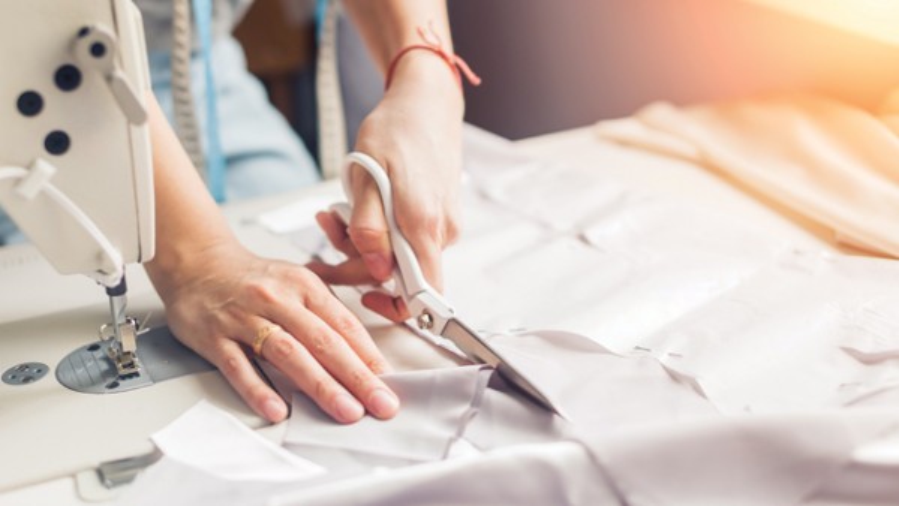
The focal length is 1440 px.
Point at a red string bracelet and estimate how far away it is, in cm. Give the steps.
Pixel: (436, 50)
Endpoints: (397, 53), (480, 78)
Apparent span = sqrt((480 - 397)**2 + (78 - 53)**2) = 87 px
True span ~ 6.2 cm
Depth = focal length * true span / apparent span = 1440 * 6.2 / 87 = 102.6 cm
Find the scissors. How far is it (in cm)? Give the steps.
Pixel: (427, 295)
Endpoints: (343, 166), (559, 415)
Apparent span = sqrt((559 - 343)**2 + (415 - 166)**2) = 330 px
True span ~ 19.5 cm
Depth = focal length * true span / apparent span = 1440 * 19.5 / 330 = 85.1 cm
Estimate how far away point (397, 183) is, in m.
0.90
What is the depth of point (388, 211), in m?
0.89
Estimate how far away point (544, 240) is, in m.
1.01
